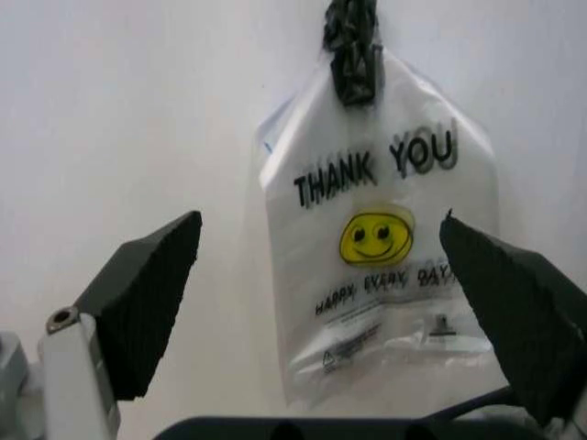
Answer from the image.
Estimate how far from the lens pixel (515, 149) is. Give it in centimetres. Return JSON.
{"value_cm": 49.0}

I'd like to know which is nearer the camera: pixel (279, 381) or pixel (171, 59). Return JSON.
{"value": "pixel (171, 59)"}

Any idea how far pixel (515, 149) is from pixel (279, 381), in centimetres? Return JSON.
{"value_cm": 49.1}

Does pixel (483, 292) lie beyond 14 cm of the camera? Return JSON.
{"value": false}

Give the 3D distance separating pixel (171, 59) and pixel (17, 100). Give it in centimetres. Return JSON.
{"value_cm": 19.2}

